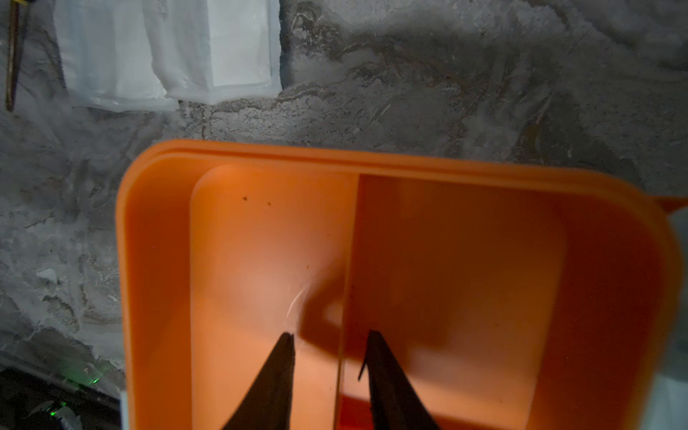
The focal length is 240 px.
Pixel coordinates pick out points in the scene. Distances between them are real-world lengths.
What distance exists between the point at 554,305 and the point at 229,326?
0.129 metres

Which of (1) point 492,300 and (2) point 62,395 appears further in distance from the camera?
(2) point 62,395

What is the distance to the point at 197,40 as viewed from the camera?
0.664 ft

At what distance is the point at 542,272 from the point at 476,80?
145 millimetres

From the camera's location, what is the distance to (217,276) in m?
0.108

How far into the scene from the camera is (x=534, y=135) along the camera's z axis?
173 mm

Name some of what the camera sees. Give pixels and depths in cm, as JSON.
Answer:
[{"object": "divider", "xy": [348, 261], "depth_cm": 9.2}]

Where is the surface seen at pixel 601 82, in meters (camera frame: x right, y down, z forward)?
(0.183, -0.081, 0.164)

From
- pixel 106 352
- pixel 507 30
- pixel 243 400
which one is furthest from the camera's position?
pixel 106 352

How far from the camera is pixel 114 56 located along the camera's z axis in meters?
0.214

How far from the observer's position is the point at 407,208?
0.297ft

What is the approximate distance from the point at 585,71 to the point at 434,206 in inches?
7.03

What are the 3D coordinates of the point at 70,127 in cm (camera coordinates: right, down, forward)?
(-25.4, -7.5, 23.2)

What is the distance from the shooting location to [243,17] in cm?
19.5

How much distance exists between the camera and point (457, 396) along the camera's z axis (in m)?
0.095

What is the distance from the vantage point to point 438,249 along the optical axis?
3.56 inches

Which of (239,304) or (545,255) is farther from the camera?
(239,304)

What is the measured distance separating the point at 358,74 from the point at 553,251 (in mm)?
163
